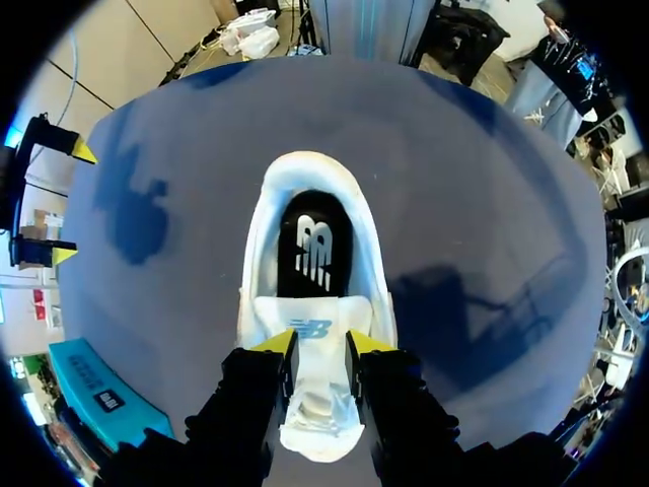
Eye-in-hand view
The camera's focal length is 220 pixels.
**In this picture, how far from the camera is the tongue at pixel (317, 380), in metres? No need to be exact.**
0.11 m.

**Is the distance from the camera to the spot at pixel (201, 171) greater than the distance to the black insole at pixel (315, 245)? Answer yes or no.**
Yes.

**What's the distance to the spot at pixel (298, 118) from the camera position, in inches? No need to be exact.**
9 in.

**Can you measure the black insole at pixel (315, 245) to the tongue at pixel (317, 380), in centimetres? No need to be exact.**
10 cm.

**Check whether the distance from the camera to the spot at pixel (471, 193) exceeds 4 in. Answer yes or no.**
Yes.

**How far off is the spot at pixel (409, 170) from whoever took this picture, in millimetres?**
216 mm.

